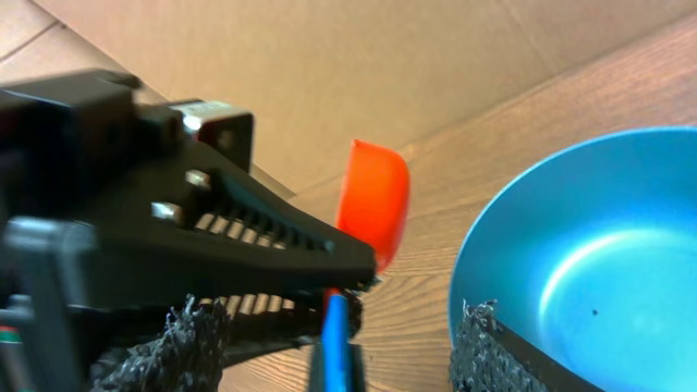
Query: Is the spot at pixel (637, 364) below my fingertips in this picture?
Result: yes
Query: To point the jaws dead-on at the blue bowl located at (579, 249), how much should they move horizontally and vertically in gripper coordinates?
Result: right 15.6 centimetres; down 6.0 centimetres
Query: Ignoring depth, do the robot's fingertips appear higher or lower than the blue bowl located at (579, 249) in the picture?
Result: lower
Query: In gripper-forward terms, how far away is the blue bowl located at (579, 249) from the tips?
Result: about 12.7 centimetres
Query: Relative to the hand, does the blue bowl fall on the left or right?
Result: right
